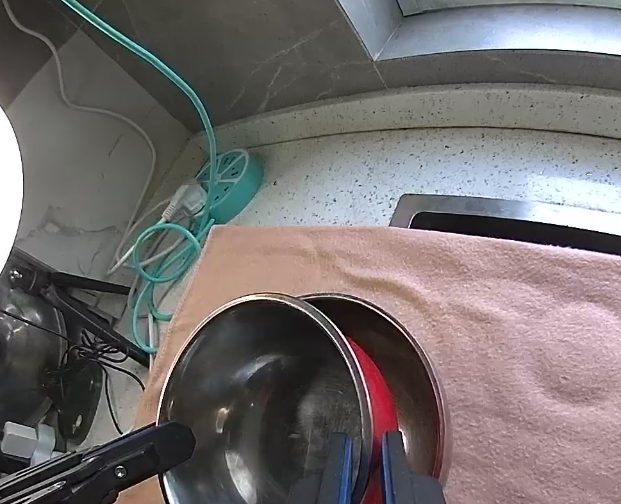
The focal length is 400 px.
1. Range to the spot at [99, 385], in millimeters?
about 487 millimeters
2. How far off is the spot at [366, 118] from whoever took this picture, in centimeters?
about 43.1 centimeters
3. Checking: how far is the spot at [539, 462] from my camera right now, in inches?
about 6.2 inches
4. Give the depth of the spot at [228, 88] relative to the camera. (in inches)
about 19.6 inches
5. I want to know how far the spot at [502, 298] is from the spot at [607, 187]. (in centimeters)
about 15.6 centimeters
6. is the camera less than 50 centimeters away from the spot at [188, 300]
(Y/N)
Y
